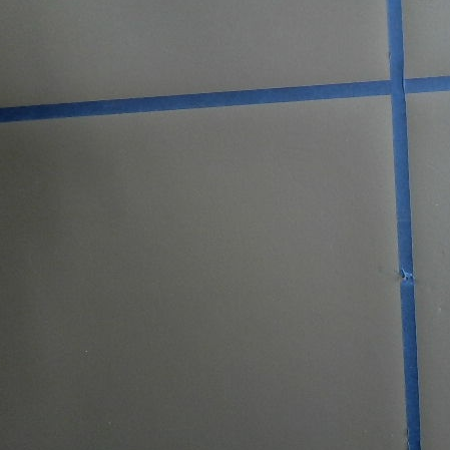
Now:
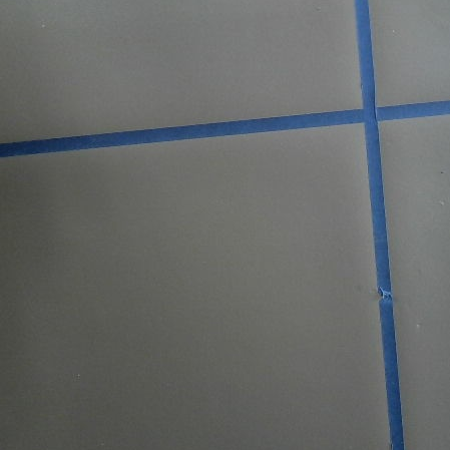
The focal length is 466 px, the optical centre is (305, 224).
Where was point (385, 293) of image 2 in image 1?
[406, 274]
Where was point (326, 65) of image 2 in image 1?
[352, 32]
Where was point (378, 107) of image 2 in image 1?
[406, 79]
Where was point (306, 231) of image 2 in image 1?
[326, 207]
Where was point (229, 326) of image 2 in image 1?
[243, 305]
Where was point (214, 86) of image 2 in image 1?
[234, 52]
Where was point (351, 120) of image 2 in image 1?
[377, 92]
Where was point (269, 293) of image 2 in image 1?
[285, 271]
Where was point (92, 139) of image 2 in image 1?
[103, 105]
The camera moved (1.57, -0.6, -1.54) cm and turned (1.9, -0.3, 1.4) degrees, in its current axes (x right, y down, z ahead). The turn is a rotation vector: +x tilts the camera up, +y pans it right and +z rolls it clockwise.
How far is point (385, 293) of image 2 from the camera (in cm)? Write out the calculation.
Match in image 1: (406, 274)
Lens distortion: small
Without the rotation = (406, 274) rotated by (-1.9, 0.3, -1.4) degrees = (410, 287)
Shift in x = 410 - 385 = 25 px
Pixels from centre = 410 - 305 = 105 px
Depth = (focal length * move right - pixels from centre * move ahead) / shift = (466 * 1.57 - 105 * (-1.54)) / 25 = (731.62 - (-161.7)) / 25 = 893.32 / 25 = 35.7 cm
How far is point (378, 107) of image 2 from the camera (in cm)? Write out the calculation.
Match in image 1: (406, 79)
Lens distortion: small
Without the rotation = (406, 79) rotated by (-1.9, 0.3, -1.4) degrees = (404, 93)
Shift in x = 404 - 378 = 26 px
Pixels from centre = 404 - 305 = 99 px
Depth = (focal length * move right - pixels from centre * move ahead) / shift = (466 * 1.57 - 99 * (-1.54)) / 26 = (731.62 - (-152.46)) / 26 = 884.08 / 26 = 34.0 cm
